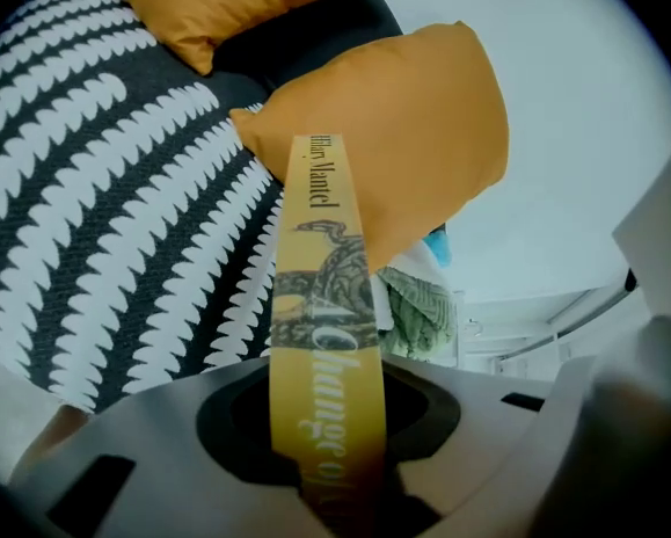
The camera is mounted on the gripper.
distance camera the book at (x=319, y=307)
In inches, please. 3.2 in.
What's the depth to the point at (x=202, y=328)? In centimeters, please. 13.4 cm.
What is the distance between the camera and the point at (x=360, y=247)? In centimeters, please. 9.4 cm.
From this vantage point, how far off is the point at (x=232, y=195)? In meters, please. 0.174 m.
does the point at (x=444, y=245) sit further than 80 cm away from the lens Nope.
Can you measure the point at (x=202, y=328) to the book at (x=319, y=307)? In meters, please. 0.135 m.
